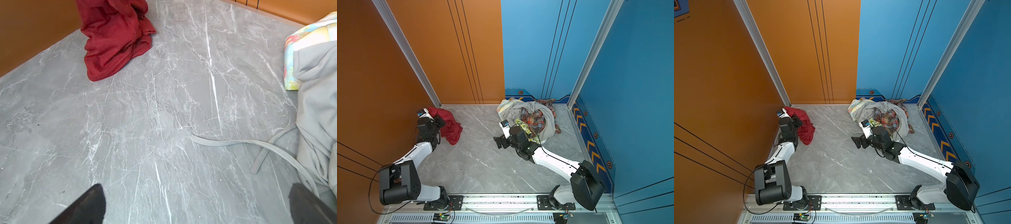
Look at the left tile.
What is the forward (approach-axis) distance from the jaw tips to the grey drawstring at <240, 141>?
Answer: 0.166 m.
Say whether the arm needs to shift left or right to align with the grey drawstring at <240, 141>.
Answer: Right.
